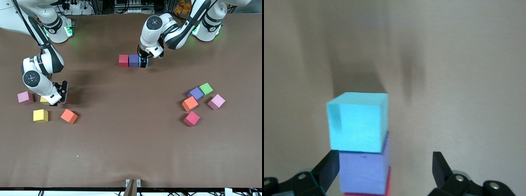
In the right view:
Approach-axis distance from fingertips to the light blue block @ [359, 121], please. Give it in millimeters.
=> 12 millimeters
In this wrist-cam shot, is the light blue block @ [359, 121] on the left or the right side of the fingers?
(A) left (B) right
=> (A)
